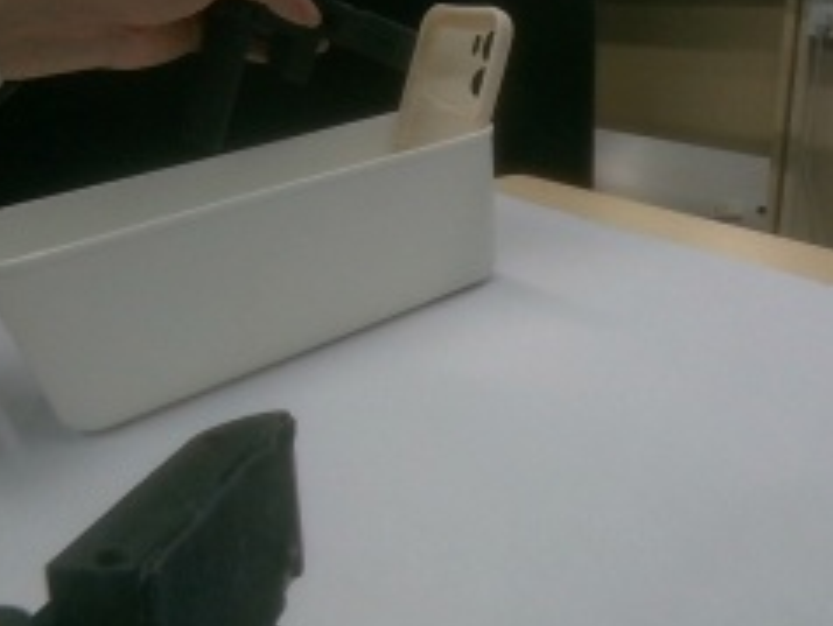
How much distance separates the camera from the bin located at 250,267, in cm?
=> 38.0
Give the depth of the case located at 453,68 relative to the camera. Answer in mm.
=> 471
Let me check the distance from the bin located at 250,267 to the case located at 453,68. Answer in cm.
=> 19.2
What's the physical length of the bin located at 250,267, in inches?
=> 10.2
